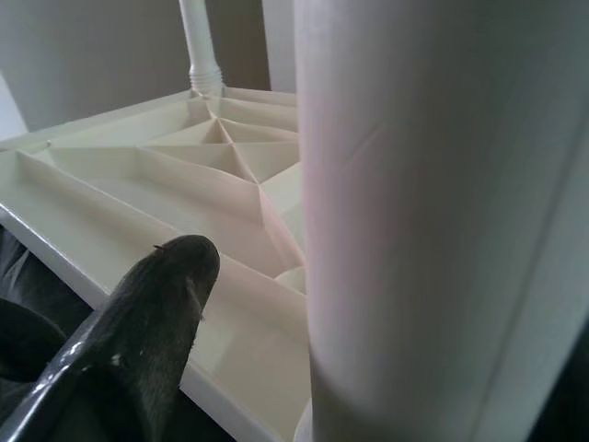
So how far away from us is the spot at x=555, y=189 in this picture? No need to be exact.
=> 5 cm
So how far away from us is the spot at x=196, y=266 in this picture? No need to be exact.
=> 8 cm
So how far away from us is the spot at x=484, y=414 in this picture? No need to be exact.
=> 6 cm
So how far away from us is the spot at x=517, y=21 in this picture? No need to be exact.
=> 4 cm
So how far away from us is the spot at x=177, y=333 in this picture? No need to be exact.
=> 7 cm
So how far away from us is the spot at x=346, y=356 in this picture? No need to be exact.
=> 6 cm
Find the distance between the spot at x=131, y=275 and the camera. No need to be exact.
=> 7 cm
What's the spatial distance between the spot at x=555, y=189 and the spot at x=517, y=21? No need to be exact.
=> 2 cm
